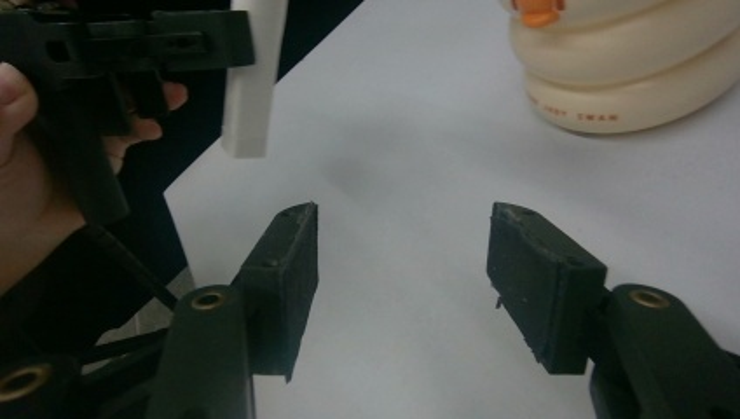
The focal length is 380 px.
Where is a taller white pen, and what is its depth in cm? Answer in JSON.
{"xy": [250, 81], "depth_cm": 18.4}
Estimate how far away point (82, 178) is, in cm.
21.3
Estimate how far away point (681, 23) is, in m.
0.142
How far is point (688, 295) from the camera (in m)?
0.138
